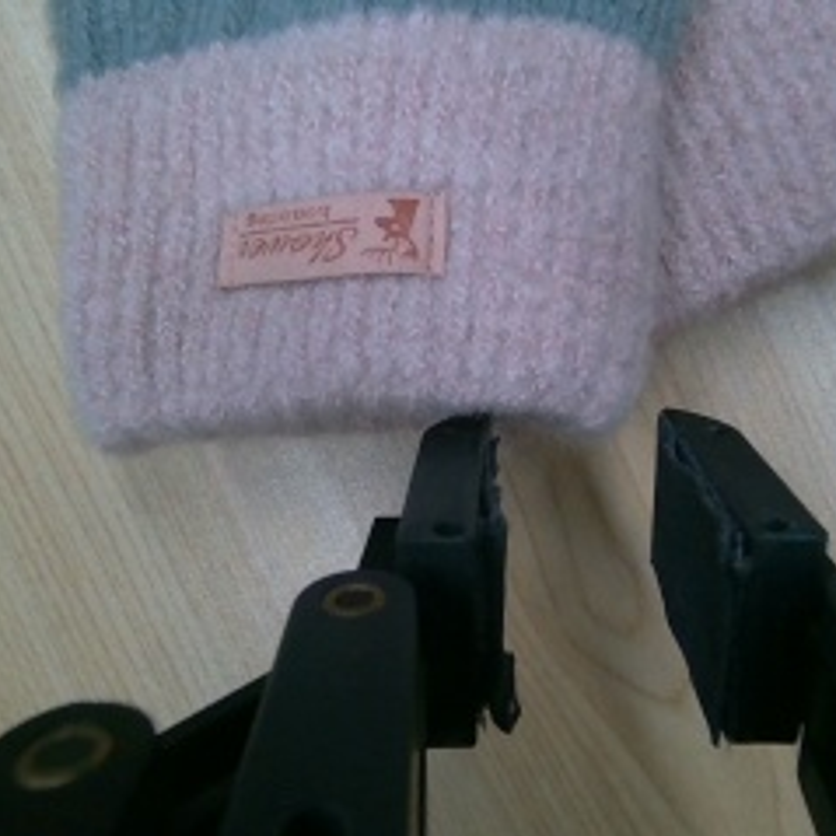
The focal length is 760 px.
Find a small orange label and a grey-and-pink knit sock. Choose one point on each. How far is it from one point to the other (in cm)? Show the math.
Small orange label: pixel (372, 236), depth ≈ 10.4 cm
Grey-and-pink knit sock: pixel (795, 138), depth ≈ 11.5 cm
Difference in the image plane ≈ 6.5 cm
Depth difference = 11.5 − 10.4 = 1.1 cm
Straight-line distance = √(difference in the image plane² + depth difference²) = √(6.5² + 1.1²) = 6.6 cm
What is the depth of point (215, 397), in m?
0.108
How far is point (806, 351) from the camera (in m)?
0.122
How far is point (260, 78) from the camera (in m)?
0.106
